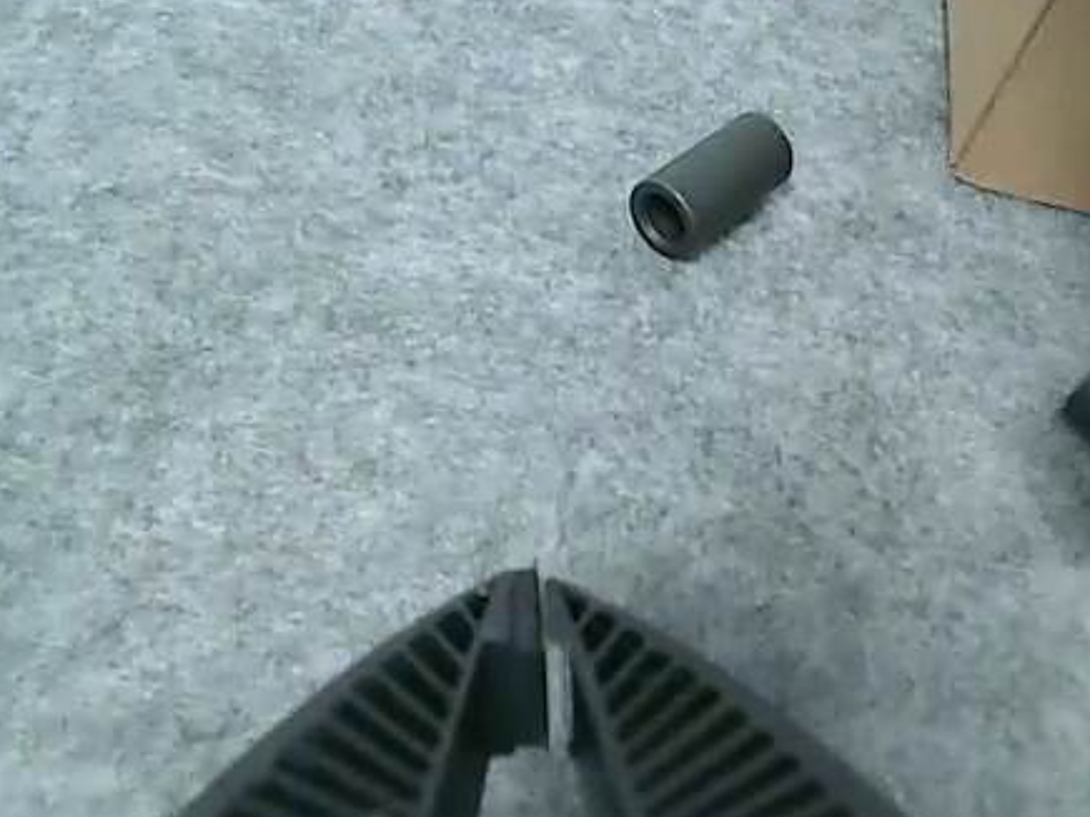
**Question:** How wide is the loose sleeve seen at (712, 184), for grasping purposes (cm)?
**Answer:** Just about 1.5cm.

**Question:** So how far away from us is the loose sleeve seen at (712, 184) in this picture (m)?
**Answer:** Approximately 0.190m.

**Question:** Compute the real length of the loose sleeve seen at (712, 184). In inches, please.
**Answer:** around 1.2in

